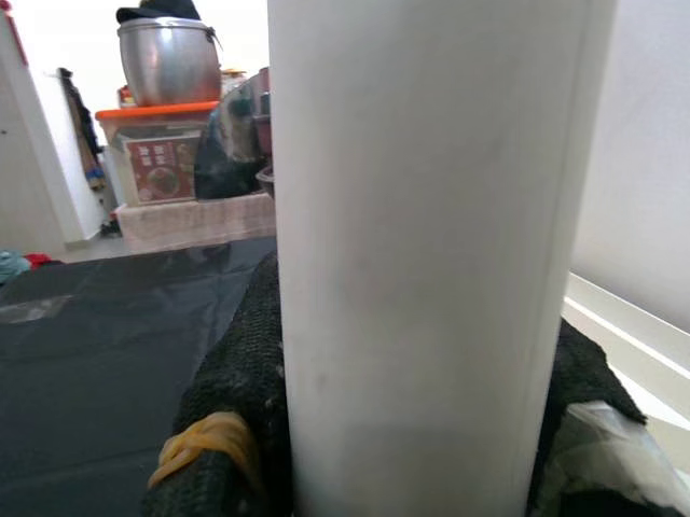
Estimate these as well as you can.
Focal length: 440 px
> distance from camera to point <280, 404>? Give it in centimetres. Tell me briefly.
The camera is separated from point <280, 404> by 6.0 cm.
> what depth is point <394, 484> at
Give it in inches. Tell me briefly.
Along the camera's viewing axis, point <394, 484> is 2.3 in out.
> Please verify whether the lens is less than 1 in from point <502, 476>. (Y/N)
N.
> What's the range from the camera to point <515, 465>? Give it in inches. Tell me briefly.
Point <515, 465> lies at roughly 2.4 in from the camera.
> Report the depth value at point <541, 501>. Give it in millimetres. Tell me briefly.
The distance from the camera to point <541, 501> is 64 mm.
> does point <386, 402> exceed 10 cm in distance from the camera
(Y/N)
N.
